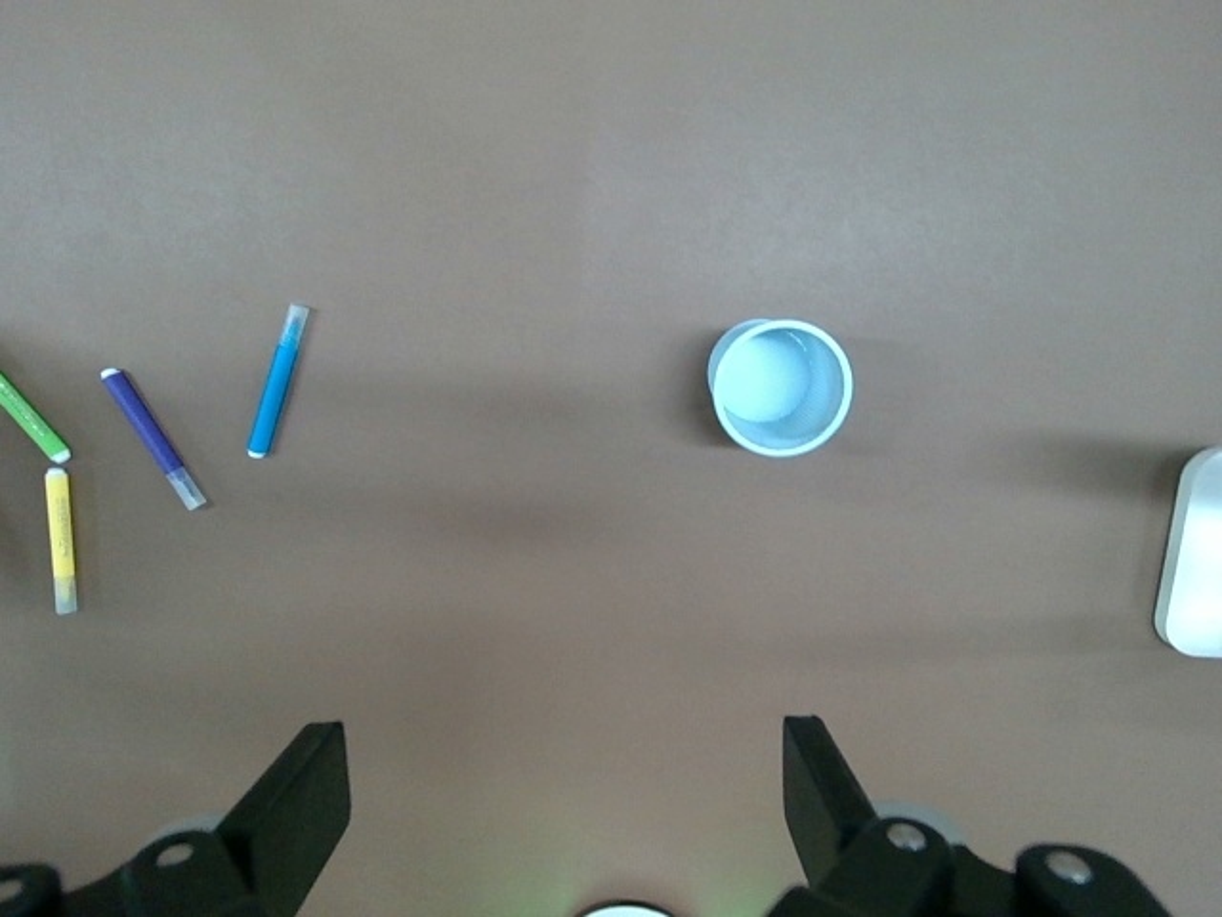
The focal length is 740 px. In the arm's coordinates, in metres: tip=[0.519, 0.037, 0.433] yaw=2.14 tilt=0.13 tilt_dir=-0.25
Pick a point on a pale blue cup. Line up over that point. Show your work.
Pale blue cup: at (778, 371)
Going straight down, the gripper lands at: (647, 425)
Offset right in the image ≈ 0.099 m
Offset up in the image ≈ 0.043 m
Image right, in the arm's axes = (cos(yaw), sin(yaw)) = (cos(2.14), sin(2.14)) = (-0.539, 0.842)
Image up, in the arm's axes = (-sin(yaw), cos(yaw)) = (-0.842, -0.539)
Move = offset right × image right + offset up × image up = 0.099 × (-0.539, 0.842) + 0.043 × (-0.842, -0.539) = (-0.090, 0.060) m
New position = tip + move = (0.519, 0.037) + (-0.090, 0.060) = (0.429, 0.097) m
Distance to move = √((-0.090)² + 0.060²) = 0.108 m
Lined up before the move (within 0.02 m)? 0.108 ≥ 0.02, so no
